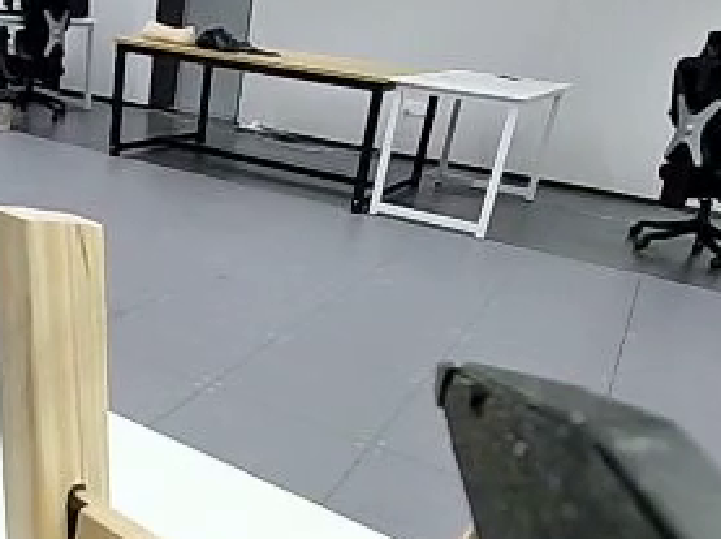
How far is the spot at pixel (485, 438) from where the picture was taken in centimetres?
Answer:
9.2
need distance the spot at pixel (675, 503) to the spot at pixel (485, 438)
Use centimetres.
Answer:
2.6
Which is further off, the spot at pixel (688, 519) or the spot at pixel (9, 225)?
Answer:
spot at pixel (9, 225)
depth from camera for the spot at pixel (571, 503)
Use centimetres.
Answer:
7.6
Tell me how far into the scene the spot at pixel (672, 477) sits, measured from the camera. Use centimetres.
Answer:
7.1
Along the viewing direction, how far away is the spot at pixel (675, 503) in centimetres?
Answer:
6.8
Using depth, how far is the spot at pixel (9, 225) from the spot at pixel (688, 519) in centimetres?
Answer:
17.2
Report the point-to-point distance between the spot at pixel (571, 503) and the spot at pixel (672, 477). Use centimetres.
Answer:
0.9
